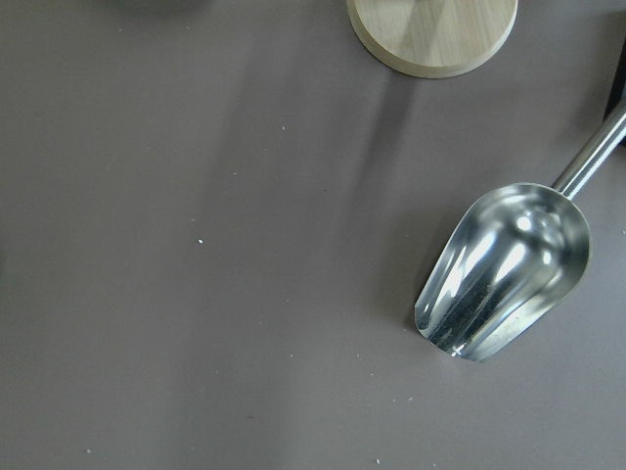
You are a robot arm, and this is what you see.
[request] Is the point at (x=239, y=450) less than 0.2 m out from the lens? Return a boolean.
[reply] false
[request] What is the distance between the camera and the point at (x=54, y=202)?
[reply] about 0.380 m
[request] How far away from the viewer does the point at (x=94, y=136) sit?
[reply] about 0.386 m
